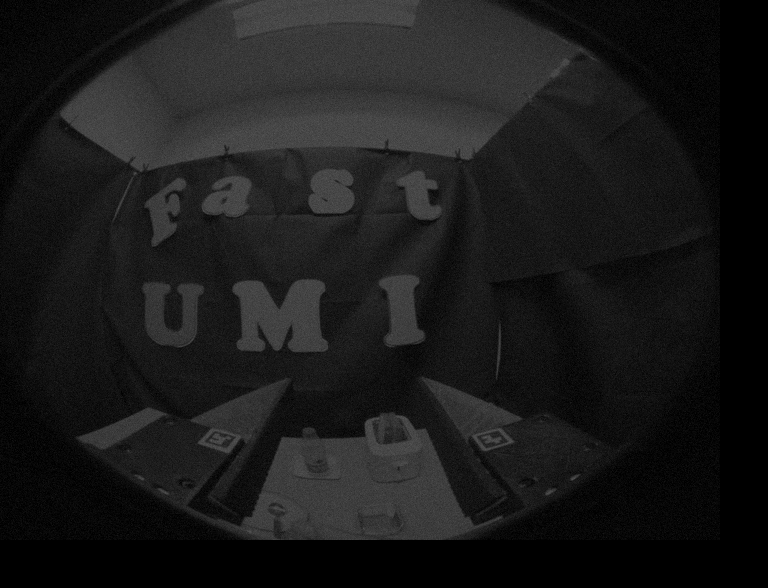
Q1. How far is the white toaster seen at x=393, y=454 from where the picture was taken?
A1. Estimated at 36.2 centimetres.

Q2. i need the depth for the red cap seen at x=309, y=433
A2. Its depth is about 39.8 centimetres.

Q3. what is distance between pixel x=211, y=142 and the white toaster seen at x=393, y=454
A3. 173.5 centimetres

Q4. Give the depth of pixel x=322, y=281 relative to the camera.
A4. Depth: 89.2 centimetres.

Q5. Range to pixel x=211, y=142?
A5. Roughly 100.8 centimetres from the viewpoint.

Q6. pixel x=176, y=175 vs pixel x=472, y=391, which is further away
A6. Looks like pixel x=176, y=175.

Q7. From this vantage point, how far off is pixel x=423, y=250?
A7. 94.6 centimetres or so.

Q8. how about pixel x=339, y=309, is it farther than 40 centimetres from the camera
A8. Yep

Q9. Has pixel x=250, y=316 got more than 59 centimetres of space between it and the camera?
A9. Yep

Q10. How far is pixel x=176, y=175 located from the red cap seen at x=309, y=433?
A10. About 139.1 centimetres.

